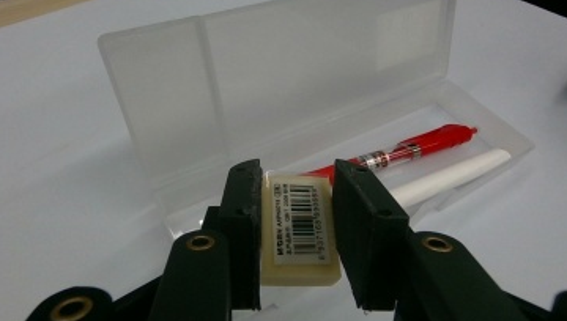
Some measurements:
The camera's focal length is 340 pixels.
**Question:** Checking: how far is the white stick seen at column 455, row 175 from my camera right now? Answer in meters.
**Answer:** About 0.20 meters from the camera.

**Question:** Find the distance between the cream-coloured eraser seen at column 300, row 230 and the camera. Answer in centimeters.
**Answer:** Maybe 9 centimeters.

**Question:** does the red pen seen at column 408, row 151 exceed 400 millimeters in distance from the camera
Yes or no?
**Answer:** No.

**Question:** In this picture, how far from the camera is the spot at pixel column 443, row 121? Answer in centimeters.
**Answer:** Its depth is about 25 centimeters.

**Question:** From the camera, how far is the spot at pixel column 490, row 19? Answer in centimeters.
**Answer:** Estimated at 35 centimeters.

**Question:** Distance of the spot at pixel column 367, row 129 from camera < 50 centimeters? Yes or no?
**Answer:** Yes.

